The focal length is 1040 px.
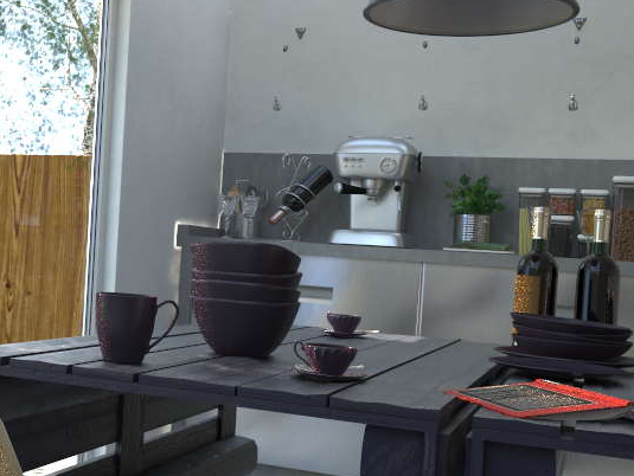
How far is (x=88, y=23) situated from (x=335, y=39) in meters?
1.52

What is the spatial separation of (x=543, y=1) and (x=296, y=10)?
274cm

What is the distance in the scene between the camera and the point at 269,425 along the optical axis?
444 cm

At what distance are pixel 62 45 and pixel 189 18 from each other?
3.51ft

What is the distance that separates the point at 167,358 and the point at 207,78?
3.20 m

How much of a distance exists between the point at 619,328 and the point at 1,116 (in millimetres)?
1946

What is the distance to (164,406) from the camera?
8.25ft

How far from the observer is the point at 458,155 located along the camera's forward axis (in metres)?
4.85

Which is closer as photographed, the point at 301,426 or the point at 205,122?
the point at 301,426

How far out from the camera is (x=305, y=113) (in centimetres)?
502

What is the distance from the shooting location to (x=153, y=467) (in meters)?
2.46

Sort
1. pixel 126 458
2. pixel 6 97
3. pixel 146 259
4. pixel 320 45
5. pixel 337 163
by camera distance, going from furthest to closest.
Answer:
pixel 320 45, pixel 337 163, pixel 146 259, pixel 6 97, pixel 126 458

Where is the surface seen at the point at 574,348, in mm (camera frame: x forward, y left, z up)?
(2218, -492, -222)

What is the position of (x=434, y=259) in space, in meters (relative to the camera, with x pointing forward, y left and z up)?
(4.29, -0.44, -0.09)

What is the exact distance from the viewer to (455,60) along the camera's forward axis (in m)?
4.87

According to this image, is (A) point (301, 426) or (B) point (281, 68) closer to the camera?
(A) point (301, 426)

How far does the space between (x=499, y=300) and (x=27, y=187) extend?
189 centimetres

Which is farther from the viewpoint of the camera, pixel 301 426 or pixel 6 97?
pixel 301 426

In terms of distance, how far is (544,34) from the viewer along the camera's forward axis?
479cm

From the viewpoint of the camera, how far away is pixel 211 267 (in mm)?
1888

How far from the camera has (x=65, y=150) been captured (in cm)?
367

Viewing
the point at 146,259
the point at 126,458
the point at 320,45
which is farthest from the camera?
the point at 320,45

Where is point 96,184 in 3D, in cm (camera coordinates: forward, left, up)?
(393, 83, 21)
